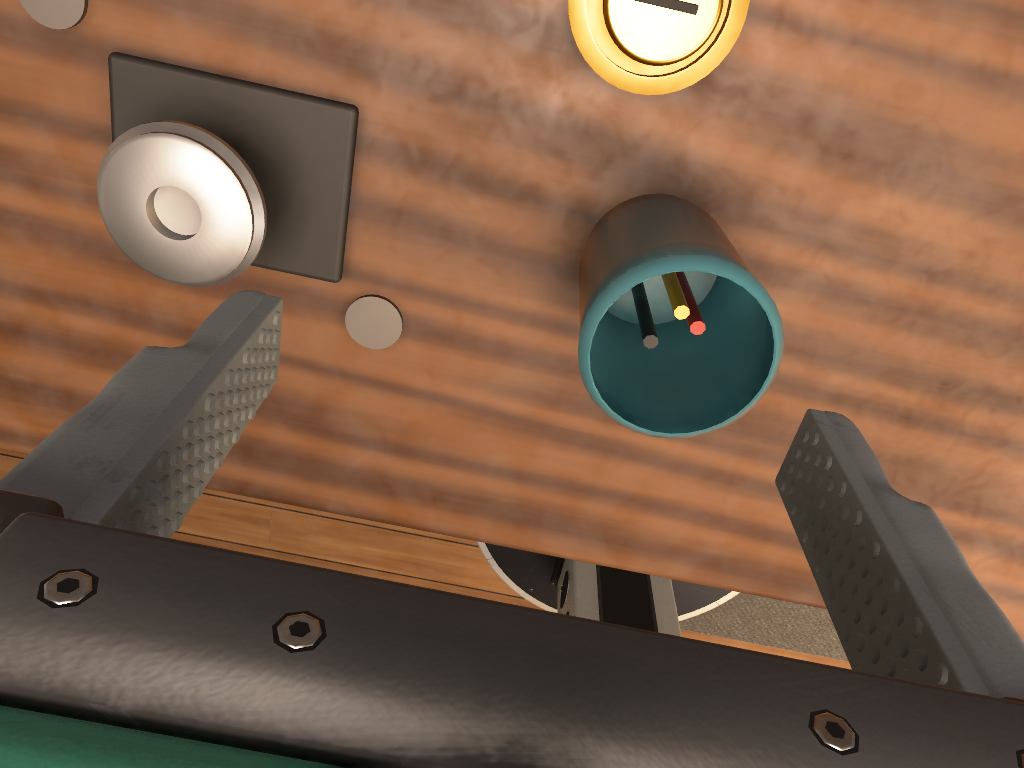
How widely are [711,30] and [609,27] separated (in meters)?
0.065

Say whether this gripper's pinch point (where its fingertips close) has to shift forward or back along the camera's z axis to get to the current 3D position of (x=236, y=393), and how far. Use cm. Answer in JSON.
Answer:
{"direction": "back", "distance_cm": 2.7}

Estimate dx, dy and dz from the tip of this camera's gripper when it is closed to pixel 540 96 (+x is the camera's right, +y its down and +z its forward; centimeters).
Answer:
(1.5, -20.8, 38.9)

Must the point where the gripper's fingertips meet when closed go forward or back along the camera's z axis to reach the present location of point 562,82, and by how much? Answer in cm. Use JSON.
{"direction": "forward", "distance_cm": 38.3}

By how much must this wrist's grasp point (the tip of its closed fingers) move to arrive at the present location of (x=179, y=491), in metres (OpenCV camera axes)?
(-0.057, 0.015, -0.045)

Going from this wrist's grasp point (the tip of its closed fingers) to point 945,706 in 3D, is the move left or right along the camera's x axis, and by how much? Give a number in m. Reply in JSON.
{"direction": "right", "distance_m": 0.038}

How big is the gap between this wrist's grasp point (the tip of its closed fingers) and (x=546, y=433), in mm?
529

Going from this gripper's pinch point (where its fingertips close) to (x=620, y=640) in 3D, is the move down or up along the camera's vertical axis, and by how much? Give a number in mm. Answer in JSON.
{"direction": "down", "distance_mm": 24}

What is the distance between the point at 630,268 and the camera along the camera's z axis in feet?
1.477

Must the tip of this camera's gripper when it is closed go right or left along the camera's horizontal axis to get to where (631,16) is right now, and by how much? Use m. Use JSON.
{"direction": "right", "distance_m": 0.070}

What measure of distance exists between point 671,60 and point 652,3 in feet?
0.121

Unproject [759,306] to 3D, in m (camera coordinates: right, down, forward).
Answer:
(0.159, -0.050, 0.494)

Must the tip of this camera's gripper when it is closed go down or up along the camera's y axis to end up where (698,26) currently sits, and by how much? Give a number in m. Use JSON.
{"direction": "up", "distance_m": 0.230}

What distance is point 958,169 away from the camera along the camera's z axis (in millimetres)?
563

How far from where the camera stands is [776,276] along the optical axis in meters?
0.609

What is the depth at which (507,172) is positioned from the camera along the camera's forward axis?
581 mm

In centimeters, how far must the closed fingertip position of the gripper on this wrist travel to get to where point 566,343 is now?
48.5

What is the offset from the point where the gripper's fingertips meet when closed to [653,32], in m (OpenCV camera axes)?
(0.085, -0.228, 0.330)

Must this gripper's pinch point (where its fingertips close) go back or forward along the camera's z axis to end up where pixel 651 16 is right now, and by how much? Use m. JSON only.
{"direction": "forward", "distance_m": 0.326}

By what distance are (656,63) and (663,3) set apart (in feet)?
0.116
